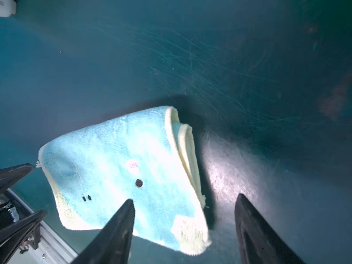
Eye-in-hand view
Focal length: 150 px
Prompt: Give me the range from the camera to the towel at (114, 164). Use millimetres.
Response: 170

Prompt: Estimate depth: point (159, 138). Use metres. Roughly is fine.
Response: 0.13

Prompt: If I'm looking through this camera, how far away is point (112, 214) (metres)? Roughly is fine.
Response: 0.20

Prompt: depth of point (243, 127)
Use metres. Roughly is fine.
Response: 0.13

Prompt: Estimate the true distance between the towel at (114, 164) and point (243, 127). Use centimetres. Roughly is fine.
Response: 14

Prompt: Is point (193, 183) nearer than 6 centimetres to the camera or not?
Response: No.

